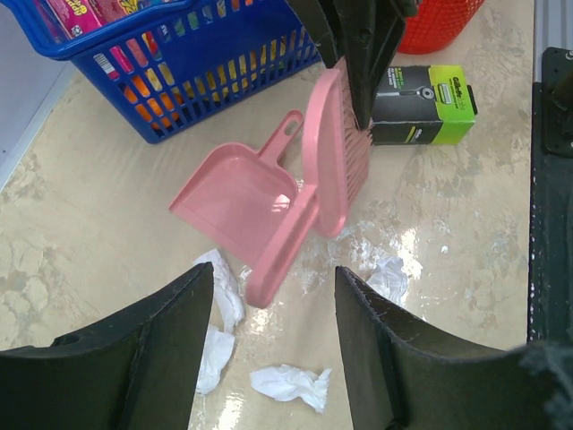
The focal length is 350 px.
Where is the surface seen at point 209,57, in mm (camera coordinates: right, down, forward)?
(-97, -188, 408)

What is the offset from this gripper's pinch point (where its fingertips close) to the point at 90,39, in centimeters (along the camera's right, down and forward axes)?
(-16.5, -17.7, 14.8)

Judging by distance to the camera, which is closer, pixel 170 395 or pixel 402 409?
pixel 402 409

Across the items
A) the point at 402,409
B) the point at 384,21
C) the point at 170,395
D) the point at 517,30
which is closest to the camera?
the point at 402,409

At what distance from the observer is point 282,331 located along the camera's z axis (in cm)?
41.0

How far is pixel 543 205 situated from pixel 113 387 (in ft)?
1.813

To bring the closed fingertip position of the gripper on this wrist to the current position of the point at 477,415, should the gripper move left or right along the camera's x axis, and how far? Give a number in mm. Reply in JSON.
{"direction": "right", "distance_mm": 32}

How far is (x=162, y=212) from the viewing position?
1.512ft

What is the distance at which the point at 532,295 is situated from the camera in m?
0.426

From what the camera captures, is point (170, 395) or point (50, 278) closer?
point (170, 395)

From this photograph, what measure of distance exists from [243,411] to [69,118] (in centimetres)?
47.2

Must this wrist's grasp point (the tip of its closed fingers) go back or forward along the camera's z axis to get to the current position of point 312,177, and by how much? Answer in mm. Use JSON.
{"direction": "forward", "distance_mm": 55}

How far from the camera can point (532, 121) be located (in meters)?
0.520

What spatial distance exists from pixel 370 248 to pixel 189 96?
1.001 ft

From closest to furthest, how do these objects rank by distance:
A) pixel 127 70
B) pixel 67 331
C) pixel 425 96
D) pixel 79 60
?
pixel 79 60
pixel 127 70
pixel 67 331
pixel 425 96

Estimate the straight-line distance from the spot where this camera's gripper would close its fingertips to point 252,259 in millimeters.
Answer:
296

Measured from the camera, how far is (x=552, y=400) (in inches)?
1.30

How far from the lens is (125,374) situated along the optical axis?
69mm

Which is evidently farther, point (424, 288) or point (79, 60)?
point (424, 288)

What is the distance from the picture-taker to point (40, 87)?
0.525 m

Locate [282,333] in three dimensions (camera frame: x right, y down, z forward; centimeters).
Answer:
(-1.1, 13.6, 41.0)

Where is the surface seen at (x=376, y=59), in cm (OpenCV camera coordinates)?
(5.9, -11.1, 24.3)

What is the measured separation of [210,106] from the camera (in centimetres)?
48.7

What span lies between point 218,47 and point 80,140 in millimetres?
255

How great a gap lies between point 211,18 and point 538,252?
1.584 ft

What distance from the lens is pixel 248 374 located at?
393 mm
